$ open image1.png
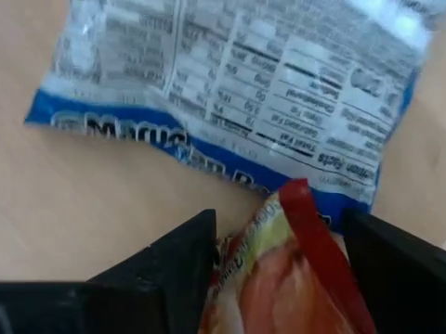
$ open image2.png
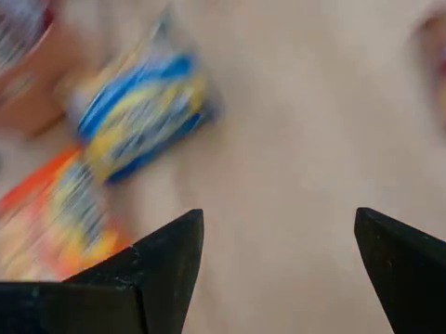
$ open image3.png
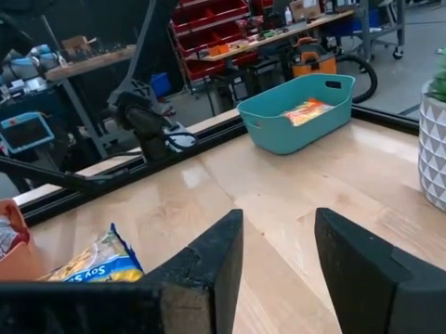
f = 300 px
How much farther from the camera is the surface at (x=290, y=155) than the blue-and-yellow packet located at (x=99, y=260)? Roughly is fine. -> approximately 17 cm
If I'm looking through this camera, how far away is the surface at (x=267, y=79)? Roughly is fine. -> approximately 290 cm
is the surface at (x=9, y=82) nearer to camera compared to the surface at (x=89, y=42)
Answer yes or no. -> yes
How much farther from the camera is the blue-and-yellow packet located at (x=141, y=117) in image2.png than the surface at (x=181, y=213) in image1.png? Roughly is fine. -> 14 cm
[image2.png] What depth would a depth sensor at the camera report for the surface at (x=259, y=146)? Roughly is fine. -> approximately 26 cm
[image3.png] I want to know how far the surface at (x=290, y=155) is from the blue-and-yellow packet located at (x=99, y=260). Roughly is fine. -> approximately 32 cm
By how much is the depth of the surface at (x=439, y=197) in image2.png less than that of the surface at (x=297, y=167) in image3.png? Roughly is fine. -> 27 cm
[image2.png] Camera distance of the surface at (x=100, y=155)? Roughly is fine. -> approximately 27 cm
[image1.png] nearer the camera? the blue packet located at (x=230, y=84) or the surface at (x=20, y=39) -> the blue packet located at (x=230, y=84)
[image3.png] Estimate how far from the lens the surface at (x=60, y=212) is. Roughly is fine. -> approximately 57 cm
